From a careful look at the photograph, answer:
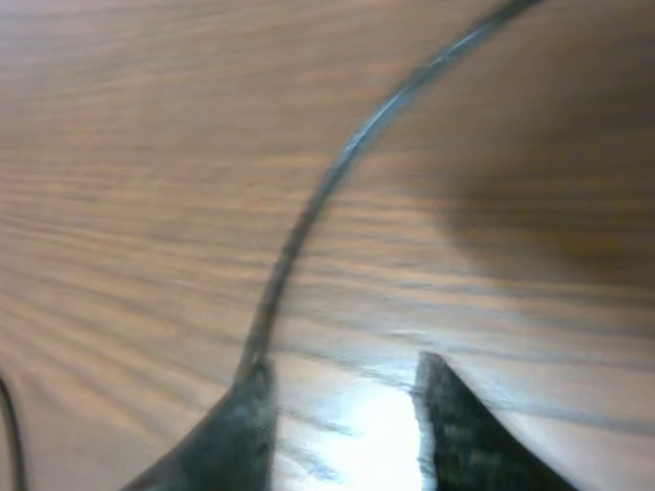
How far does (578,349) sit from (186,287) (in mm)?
153

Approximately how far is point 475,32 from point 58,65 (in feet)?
0.704

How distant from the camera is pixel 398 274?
0.157 metres

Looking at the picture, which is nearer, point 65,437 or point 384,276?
point 384,276

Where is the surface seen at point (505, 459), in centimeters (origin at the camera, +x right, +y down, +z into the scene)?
(2.4, 2.9, 6.0)

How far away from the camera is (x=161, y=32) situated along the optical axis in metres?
0.207

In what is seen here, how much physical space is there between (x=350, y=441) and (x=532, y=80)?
13.7 cm

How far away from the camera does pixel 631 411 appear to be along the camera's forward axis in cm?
12.6

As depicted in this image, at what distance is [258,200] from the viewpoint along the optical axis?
0.603 feet

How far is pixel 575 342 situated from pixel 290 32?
0.489 ft

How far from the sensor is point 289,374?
0.177 m

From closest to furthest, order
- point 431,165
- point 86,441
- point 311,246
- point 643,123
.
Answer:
point 643,123 → point 431,165 → point 311,246 → point 86,441

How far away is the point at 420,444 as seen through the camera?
154 mm

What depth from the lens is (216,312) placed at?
193 mm

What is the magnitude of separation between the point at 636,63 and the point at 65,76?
0.254 m

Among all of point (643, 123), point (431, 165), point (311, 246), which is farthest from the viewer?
point (311, 246)

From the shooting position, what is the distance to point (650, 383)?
0.124 meters

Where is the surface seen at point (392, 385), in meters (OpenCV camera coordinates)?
(0.023, 0.049, 0.158)

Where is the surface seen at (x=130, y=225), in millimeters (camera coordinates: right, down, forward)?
(-93, -9, 217)

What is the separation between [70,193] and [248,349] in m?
0.132

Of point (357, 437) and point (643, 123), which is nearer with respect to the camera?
point (643, 123)

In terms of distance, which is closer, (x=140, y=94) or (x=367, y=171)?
(x=367, y=171)

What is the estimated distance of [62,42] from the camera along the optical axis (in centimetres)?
23.9
